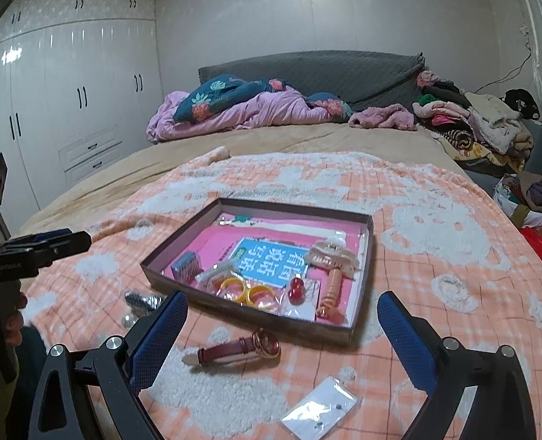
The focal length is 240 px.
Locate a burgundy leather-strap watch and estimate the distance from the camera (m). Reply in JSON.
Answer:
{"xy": [238, 350], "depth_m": 0.204}

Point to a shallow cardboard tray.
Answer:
(365, 252)

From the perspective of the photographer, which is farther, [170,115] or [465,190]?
[170,115]

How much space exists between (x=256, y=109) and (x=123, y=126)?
1710mm

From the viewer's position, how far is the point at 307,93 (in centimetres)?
183.0

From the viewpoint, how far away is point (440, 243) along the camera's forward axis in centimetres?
33.0

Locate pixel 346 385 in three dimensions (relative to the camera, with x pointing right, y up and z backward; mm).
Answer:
(71, -160, -178)

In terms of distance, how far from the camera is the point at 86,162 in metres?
1.764

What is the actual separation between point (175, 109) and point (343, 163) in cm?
140.2

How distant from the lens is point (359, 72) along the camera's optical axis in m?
1.615

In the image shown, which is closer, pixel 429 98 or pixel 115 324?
pixel 115 324

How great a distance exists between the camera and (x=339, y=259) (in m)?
0.298

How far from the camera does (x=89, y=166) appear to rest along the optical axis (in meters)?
1.808

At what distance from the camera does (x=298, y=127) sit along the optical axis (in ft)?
4.560

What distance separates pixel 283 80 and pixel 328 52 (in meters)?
0.514

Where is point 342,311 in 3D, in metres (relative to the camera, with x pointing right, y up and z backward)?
(0.082, -0.106, -0.250)

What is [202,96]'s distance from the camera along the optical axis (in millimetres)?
1417

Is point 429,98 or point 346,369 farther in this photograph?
point 429,98

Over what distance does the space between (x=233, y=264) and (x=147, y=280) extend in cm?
15.1
